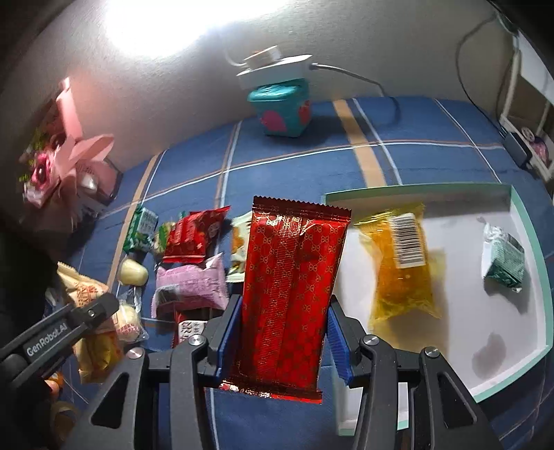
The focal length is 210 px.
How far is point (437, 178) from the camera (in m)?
0.218
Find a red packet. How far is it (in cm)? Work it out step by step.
Pixel: (297, 239)
Opposite edges: (243, 292), (327, 306)
Size in the image = √((327 - 243)² + (306 - 292)²) = 85 px
Physical size ≈ 4.4 cm
Depth = focal length · physical size / size in the image = 210 · 4.4 / 85 = 10.9 cm
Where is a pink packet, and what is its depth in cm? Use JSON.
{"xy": [189, 286], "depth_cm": 20.4}
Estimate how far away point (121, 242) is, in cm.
32.5
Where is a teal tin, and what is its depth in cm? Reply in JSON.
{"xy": [281, 105], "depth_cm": 25.9}
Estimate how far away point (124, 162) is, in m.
0.433
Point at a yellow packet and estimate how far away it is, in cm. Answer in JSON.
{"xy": [397, 247], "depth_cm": 15.2}
